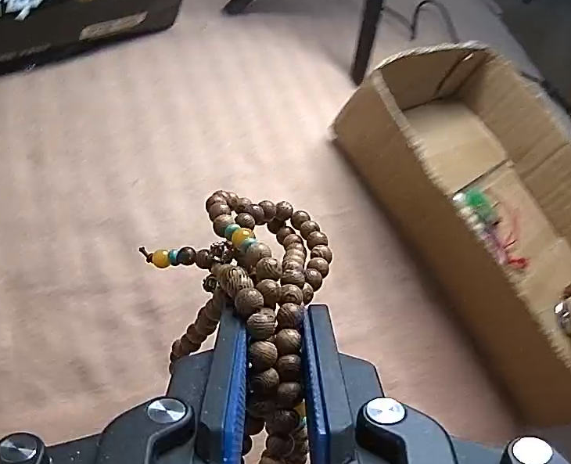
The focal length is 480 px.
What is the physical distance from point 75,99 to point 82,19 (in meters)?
0.051

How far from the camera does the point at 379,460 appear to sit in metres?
0.075

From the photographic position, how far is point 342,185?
12.26 inches

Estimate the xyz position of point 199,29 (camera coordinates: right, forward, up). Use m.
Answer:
(-0.065, 0.337, 0.152)

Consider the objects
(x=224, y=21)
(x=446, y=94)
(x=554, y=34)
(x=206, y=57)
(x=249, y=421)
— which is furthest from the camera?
(x=554, y=34)

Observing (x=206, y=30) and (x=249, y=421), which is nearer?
(x=249, y=421)

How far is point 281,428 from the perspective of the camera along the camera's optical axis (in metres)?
0.107

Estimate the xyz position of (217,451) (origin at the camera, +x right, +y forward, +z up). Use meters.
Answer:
(-0.011, 0.074, -0.037)

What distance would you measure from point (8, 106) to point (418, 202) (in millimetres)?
252

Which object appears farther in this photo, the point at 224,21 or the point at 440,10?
the point at 440,10

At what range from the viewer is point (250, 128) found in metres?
0.307

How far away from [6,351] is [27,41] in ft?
0.596

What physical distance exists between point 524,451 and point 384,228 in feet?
0.797

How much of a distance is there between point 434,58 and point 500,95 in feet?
0.289

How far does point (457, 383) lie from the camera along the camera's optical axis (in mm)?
270

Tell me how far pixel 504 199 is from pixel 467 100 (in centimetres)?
9.9

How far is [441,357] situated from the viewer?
0.902 feet

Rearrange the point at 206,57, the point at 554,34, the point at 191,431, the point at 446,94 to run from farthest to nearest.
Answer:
the point at 554,34 > the point at 446,94 > the point at 206,57 > the point at 191,431

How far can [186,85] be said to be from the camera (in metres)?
0.305

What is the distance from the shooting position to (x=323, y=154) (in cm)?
31.9

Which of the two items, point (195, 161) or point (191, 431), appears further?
point (195, 161)

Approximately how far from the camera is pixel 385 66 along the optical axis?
0.287 metres

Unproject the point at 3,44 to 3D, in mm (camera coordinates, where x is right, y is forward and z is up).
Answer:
(-167, 235, 108)
